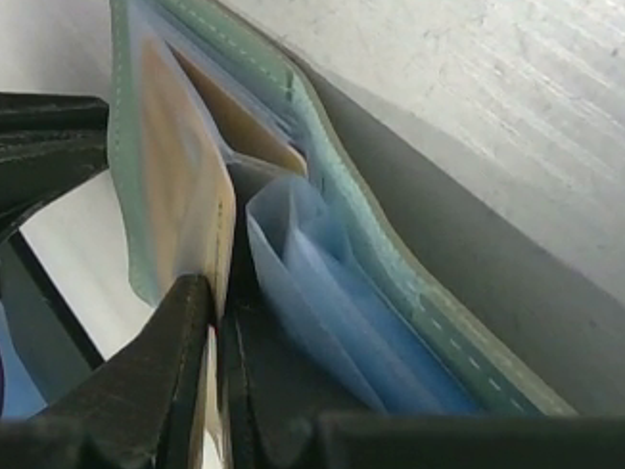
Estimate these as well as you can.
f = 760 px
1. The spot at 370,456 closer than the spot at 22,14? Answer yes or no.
Yes.
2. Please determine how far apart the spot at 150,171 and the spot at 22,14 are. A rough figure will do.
3 in.
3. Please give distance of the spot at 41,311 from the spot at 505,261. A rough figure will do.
12 in.
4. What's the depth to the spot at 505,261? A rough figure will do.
4 in.
